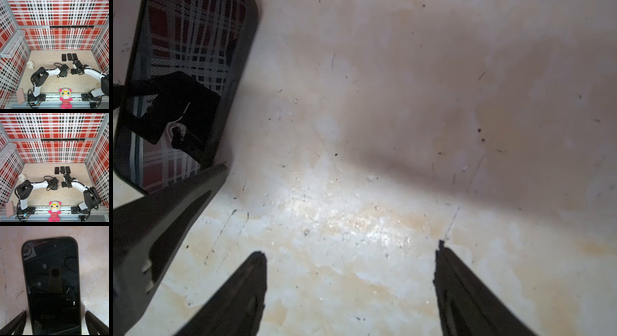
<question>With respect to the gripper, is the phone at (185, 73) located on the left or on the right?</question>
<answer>left</answer>
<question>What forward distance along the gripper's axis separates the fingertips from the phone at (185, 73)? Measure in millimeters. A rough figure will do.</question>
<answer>96 millimeters</answer>
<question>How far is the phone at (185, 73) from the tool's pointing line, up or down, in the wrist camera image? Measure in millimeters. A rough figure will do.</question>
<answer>50 millimeters up</answer>
